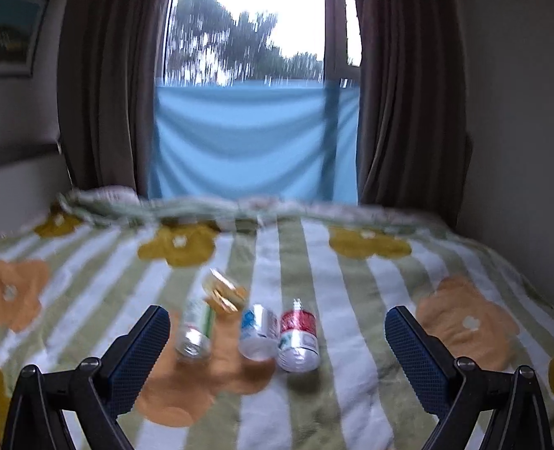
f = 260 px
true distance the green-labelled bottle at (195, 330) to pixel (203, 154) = 1.022 m.
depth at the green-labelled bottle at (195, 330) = 0.360 m.
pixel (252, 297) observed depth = 0.511 m.
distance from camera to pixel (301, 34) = 1.059 m.
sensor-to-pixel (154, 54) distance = 0.985 m.
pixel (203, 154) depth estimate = 1.211 m.
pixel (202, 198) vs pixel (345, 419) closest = Pixel (345, 419).
